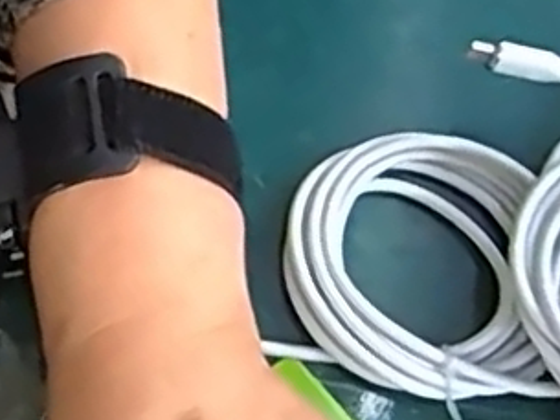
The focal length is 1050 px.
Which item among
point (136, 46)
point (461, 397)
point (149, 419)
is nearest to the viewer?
point (149, 419)

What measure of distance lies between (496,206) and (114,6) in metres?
0.133

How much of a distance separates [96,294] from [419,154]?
12.0cm

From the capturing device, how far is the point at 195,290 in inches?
10.75

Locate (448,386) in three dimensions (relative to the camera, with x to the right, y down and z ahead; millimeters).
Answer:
(48, 50, 304)

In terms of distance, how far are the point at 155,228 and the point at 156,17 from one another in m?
0.060

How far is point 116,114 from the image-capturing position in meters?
0.265

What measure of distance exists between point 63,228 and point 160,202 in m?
0.026

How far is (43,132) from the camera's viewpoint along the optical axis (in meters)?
0.274

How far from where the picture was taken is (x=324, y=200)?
0.320m

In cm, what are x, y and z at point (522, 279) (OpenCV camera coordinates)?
(6.7, 1.9, 29.8)

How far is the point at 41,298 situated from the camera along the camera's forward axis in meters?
0.274

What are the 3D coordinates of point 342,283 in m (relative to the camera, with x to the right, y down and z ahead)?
(0.018, 0.022, 0.310)

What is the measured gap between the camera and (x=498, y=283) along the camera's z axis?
31.9cm

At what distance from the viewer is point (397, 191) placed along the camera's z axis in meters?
0.332

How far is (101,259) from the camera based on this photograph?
0.843 ft

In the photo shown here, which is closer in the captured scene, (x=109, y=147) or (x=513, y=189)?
(x=109, y=147)

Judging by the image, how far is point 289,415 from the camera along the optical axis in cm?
27.1

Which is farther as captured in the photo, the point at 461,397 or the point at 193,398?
the point at 461,397

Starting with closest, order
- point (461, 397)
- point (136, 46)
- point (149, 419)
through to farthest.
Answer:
point (149, 419) → point (136, 46) → point (461, 397)

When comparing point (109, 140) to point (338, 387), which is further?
point (338, 387)

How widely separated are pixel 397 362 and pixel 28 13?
0.472 feet
